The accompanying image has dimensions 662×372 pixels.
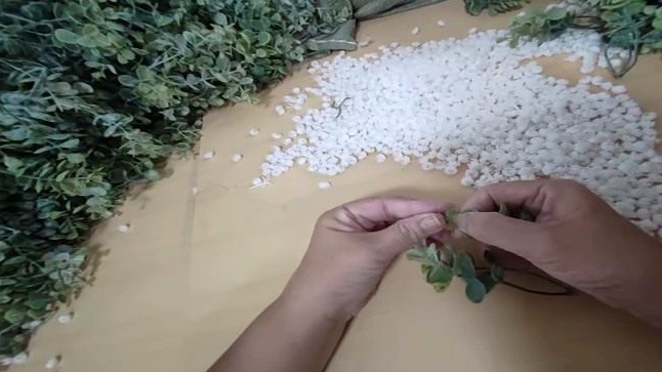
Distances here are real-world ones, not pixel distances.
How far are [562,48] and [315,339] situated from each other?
363 mm

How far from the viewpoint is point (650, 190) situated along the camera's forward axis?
0.602 feet

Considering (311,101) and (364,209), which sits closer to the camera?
(364,209)

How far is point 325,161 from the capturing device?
11.95 inches

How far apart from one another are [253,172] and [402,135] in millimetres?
160

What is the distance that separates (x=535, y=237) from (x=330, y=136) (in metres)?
0.222

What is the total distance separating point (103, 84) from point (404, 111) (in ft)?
1.027

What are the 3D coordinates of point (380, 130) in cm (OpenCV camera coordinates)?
(4.6, -6.9, 29.2)

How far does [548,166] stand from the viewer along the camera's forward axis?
21.1 centimetres

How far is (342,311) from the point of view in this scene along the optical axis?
0.188 m

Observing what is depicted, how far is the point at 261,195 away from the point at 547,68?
30.5 centimetres

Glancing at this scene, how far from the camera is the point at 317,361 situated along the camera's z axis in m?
0.193

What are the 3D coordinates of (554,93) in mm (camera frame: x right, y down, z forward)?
(185, -102, 244)

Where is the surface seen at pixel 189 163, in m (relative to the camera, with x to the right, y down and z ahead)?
(-0.170, -0.037, 0.412)

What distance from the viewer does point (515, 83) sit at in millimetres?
264

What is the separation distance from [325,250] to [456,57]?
275 millimetres

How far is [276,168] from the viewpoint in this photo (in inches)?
12.83

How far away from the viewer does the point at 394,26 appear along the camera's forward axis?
0.384m

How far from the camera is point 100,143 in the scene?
39.6 centimetres
